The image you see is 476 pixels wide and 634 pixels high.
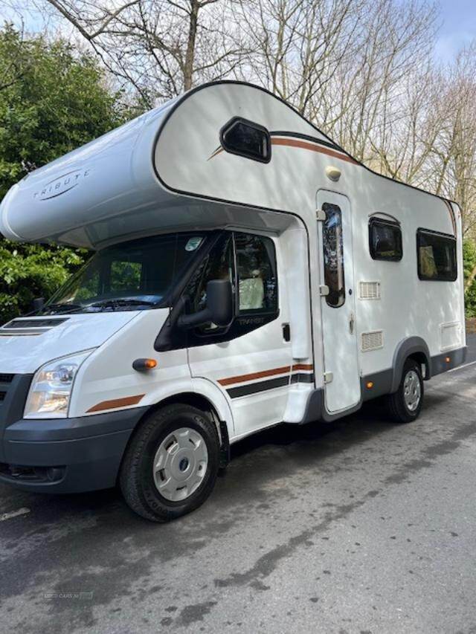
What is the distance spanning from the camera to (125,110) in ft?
29.1

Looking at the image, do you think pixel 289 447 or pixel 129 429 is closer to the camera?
pixel 129 429

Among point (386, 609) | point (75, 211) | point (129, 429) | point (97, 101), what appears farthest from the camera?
point (97, 101)

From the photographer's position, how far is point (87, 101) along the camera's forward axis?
320 inches

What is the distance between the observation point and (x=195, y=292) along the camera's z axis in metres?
3.72

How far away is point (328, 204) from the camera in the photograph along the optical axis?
4.85 metres

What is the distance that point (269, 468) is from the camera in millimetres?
4594

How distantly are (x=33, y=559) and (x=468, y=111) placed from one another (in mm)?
18901

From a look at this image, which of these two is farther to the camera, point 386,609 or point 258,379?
point 258,379

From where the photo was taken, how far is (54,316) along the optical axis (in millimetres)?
3828

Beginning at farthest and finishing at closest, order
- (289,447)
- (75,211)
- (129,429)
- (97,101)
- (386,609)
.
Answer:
(97,101), (289,447), (75,211), (129,429), (386,609)

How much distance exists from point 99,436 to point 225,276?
1.58 m

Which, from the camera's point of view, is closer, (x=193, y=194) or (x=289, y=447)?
(x=193, y=194)

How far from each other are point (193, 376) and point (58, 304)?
144 centimetres

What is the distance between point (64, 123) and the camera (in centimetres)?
774

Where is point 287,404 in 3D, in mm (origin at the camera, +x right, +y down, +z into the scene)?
(448, 795, 4477)

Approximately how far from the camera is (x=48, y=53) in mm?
7949

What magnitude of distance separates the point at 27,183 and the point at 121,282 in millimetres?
1550

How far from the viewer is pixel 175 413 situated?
352cm

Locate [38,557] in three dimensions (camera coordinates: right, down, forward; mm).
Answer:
(-1280, 1545, 3168)

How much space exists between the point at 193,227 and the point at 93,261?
3.66ft

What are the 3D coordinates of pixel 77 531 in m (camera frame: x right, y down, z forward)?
(-1.14, 1.52, 3.51)

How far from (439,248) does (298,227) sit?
11.1 feet
